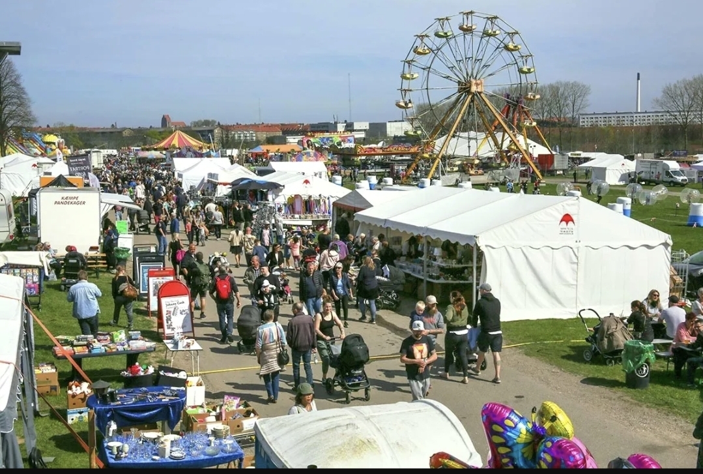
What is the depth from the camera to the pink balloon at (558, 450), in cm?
493.0
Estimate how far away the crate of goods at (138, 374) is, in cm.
894.5
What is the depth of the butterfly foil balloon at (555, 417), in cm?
557.8
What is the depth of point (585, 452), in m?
5.00
